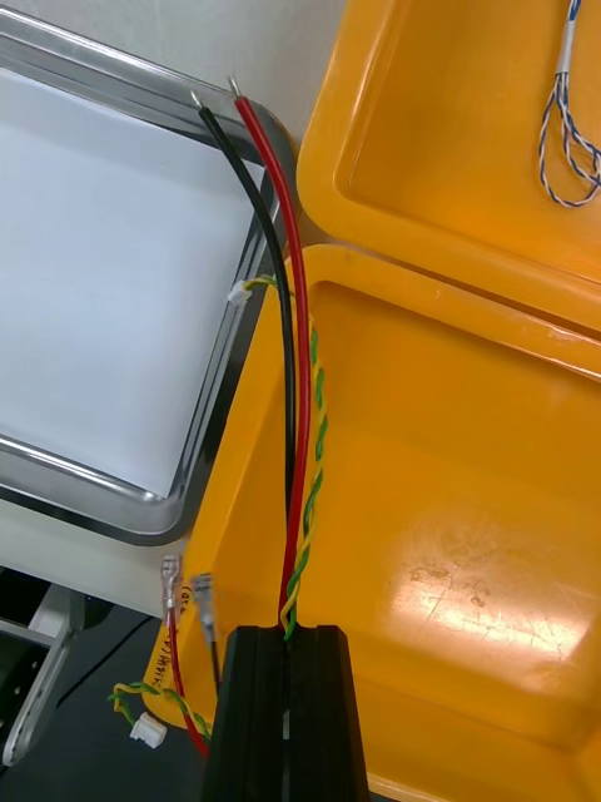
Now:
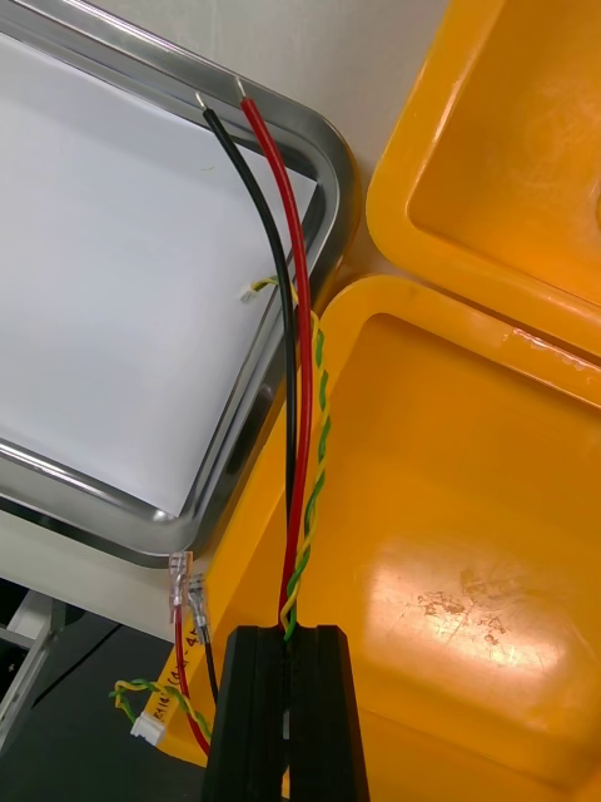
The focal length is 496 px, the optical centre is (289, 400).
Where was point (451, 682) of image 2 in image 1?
[444, 647]
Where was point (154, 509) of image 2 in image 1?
[143, 491]
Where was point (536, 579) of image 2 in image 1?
[516, 539]
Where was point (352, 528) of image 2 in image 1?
[332, 498]
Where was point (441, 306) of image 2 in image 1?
[376, 269]
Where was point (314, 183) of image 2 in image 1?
[263, 169]
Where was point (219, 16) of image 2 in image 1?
[163, 22]
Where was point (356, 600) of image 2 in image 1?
[343, 570]
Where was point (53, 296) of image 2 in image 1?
[35, 295]
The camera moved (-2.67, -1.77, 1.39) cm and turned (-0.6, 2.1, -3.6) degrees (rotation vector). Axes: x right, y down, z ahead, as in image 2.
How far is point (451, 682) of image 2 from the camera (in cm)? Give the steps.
Match in image 1: (444, 647)
Lens distortion: small
Without the rotation = (444, 647) rotated by (0.6, -2.1, 3.6) degrees = (408, 647)
Parallax in x = 408 − 451 = -43 px
Pixels from centre = 408 − 289 = 119 px
Depth = (focal length × move right − pixels from centre × move ahead) ÷ parallax = (496 × (-2.67) − 119 × 1.39) ÷ (-43) = (-1324.32 − 165.41) ÷ (-43) = -1489.73 ÷ (-43) = 34.6 cm
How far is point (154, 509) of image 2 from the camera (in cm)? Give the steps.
Match in image 1: (143, 491)
Lens distortion: small
Without the rotation = (143, 491) rotated by (0.6, -2.1, 3.6) degrees = (118, 477)
Parallax in x = 118 − 154 = -36 px
Pixels from centre = 118 − 289 = -171 px
Depth = (focal length × move right − pixels from centre × move ahead) ÷ parallax = (496 × (-2.67) − (-171) × 1.39) ÷ (-36) = (-1324.32 − (-237.69)) ÷ (-36) = -1086.63 ÷ (-36) = 30.2 cm
